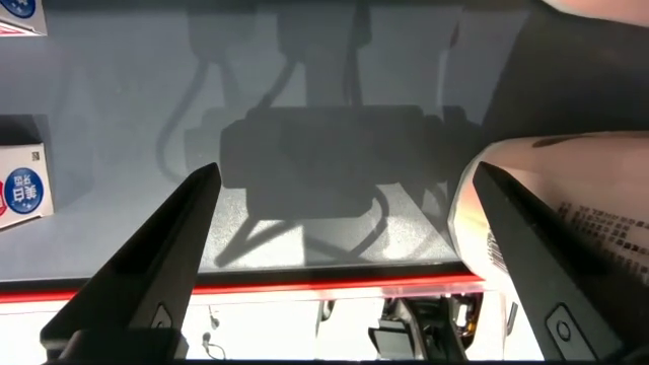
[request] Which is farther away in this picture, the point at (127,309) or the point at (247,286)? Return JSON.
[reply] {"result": "point at (247,286)"}
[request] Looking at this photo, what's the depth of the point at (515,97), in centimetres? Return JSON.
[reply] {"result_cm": 17.5}
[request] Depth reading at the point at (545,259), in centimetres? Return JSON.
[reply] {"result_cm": 8.8}
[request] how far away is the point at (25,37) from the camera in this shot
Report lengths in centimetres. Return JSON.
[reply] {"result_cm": 15.8}
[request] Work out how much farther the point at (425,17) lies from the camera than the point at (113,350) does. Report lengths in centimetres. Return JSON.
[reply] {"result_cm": 10.8}
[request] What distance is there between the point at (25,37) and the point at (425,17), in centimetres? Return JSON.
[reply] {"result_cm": 19.4}
